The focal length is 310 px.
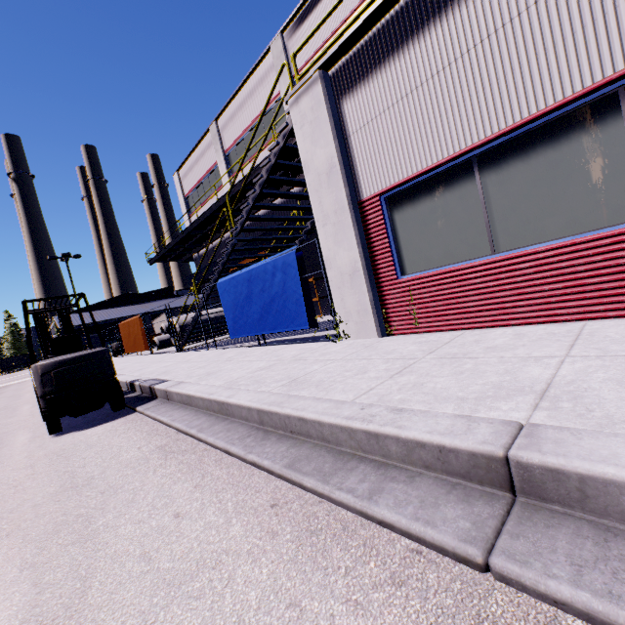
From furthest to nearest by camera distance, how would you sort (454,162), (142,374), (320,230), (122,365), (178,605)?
(122,365)
(142,374)
(320,230)
(454,162)
(178,605)

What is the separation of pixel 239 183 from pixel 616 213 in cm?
1592

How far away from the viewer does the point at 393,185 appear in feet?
17.2

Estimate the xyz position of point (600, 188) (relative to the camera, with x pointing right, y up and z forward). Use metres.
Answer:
(3.29, 1.42, 3.58)

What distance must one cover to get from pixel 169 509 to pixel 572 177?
17.3 ft

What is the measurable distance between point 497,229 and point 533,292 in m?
1.00

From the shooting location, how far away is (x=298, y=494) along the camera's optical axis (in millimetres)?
1963

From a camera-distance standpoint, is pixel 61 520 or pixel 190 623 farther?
pixel 61 520

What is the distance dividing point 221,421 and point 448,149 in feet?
15.7

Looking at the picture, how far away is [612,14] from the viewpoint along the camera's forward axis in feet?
10.4

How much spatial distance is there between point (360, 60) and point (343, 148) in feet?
4.40

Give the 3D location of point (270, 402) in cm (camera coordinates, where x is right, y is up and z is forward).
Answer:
(-40, -87, 301)

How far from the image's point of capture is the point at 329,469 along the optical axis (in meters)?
2.04

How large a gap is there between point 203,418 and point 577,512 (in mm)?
3478

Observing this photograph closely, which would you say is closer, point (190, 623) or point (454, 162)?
point (190, 623)

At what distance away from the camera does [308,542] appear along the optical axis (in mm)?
1558

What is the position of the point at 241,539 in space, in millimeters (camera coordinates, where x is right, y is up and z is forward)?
(-382, -1225, 1686)

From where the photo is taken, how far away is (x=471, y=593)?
1.14 meters

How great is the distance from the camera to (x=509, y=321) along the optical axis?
4402mm

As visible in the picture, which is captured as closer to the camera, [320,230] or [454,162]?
[454,162]

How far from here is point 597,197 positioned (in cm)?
361

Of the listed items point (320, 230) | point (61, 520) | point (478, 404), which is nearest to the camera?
point (478, 404)

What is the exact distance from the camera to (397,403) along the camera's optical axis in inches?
92.1
